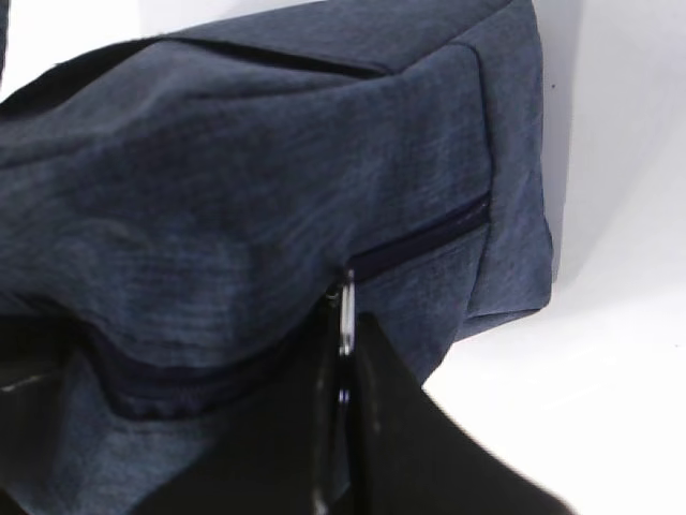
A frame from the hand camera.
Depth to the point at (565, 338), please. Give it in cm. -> 25.2 centimetres.
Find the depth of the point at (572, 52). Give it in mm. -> 223 millimetres from the camera.
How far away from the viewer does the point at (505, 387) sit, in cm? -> Its depth is about 27.4 centimetres.
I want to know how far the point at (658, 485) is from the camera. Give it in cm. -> Maybe 24.2 centimetres.
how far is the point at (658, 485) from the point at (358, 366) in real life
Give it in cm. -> Around 22.4 centimetres.
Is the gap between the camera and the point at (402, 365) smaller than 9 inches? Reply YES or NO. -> YES
